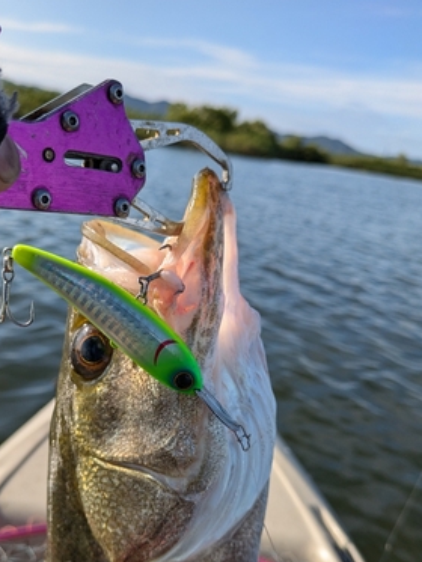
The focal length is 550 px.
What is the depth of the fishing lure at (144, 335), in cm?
21.1
